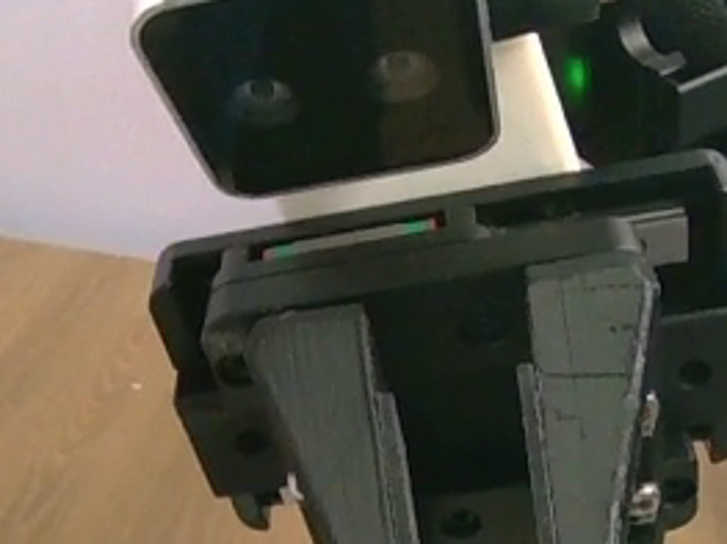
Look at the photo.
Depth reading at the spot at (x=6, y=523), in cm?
54.8
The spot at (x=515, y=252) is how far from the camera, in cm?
17.1
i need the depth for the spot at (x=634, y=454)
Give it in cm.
15.0
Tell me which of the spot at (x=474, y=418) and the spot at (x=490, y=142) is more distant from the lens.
spot at (x=474, y=418)
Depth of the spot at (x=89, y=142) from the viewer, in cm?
84.4
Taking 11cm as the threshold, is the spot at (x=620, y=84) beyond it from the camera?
Yes
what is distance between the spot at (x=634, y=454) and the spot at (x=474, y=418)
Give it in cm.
4.3
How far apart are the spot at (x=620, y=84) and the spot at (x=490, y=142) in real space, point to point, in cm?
11.4
